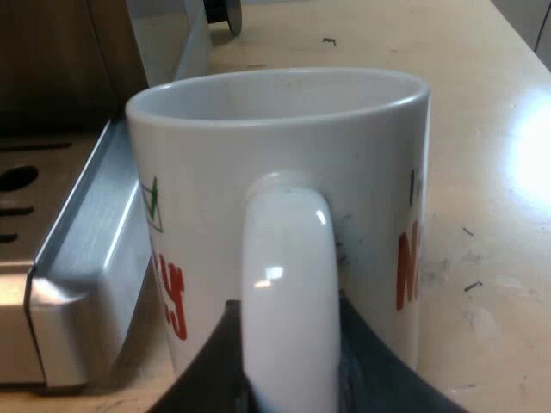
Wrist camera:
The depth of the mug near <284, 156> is 4.5 inches.
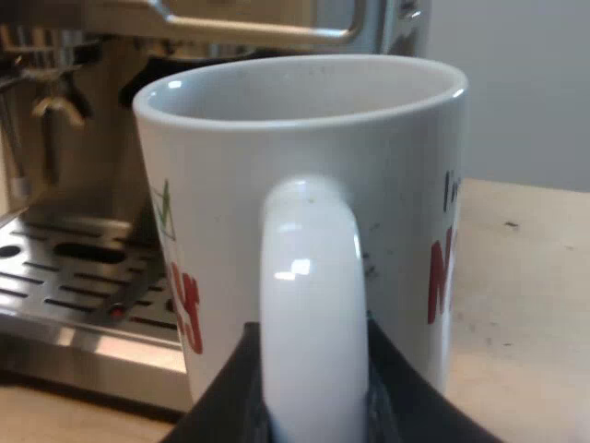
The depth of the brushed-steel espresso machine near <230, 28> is 9.4 inches.
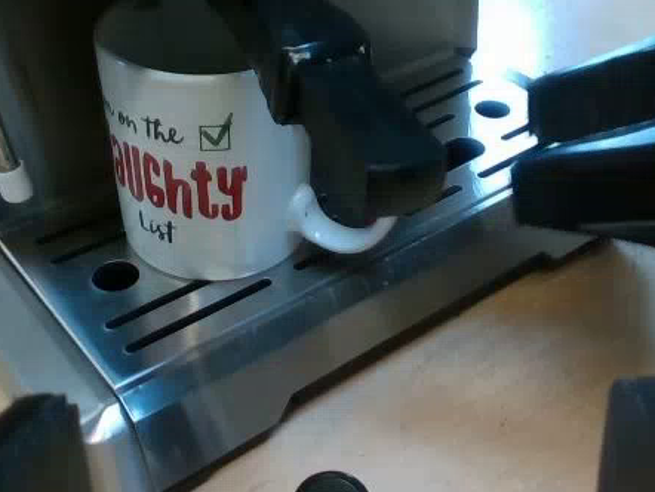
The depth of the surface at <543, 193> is 11.5 inches.
